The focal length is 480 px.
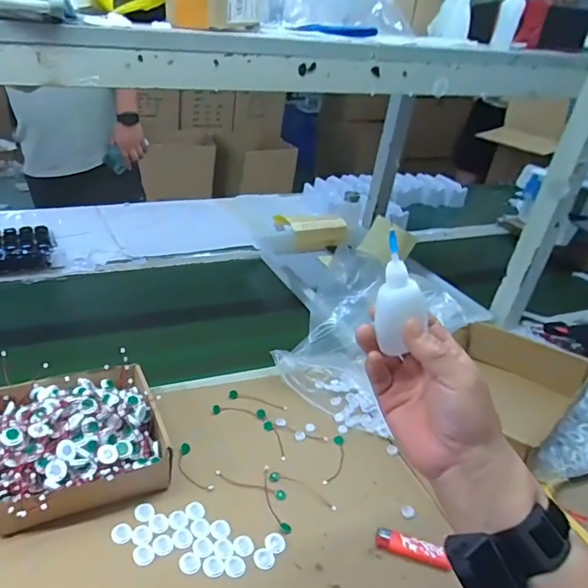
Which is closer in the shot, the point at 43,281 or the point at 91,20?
the point at 91,20

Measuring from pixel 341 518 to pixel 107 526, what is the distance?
28.3 centimetres

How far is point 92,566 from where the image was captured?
0.488 meters

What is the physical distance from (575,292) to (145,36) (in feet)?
4.081

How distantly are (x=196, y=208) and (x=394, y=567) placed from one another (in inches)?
45.01

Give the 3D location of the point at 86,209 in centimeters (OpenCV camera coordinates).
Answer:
(-60.1, -24.3, 131.9)

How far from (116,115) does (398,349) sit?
1.338m

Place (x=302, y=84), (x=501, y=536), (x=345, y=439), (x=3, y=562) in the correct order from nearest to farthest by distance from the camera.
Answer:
(x=501, y=536) < (x=3, y=562) < (x=302, y=84) < (x=345, y=439)

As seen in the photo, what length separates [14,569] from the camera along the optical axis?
1.511 ft

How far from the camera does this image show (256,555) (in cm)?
53.8

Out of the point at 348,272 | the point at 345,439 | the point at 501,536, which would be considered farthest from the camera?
the point at 348,272

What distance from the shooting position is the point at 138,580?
0.488m

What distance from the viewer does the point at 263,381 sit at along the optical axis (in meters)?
0.764

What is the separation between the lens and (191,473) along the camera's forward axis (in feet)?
2.012

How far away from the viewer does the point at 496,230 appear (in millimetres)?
1431

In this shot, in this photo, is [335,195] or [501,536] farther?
[335,195]

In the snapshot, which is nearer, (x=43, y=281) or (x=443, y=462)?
(x=443, y=462)

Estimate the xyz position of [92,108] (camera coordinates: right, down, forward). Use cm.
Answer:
(-61.6, -56.4, 140.2)

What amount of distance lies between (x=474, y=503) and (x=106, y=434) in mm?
392

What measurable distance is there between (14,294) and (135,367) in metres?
0.487

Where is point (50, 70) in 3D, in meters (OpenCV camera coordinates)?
(-0.256, -0.235, 0.477)

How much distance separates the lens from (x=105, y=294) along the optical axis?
106.2cm

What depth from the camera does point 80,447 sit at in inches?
20.51
